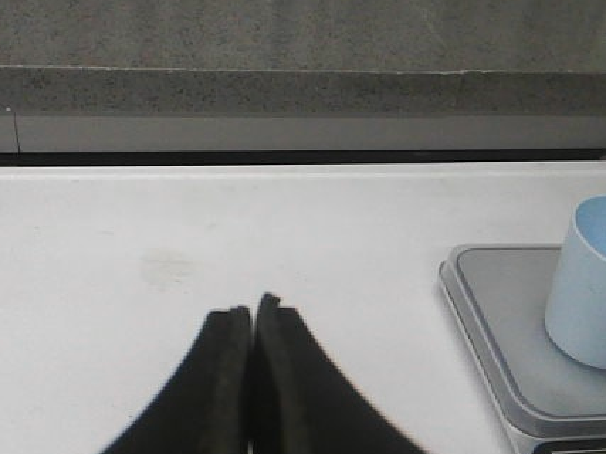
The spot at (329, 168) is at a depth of 625 millimetres.
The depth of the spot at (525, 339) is 443 millimetres.
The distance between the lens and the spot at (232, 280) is 502 millimetres.
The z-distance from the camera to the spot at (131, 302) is 473 millimetres.
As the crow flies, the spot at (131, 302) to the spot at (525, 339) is 255 millimetres.
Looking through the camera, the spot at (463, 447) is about 418 millimetres away.
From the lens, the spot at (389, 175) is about 624 millimetres away.
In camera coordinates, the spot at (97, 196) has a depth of 556 millimetres.
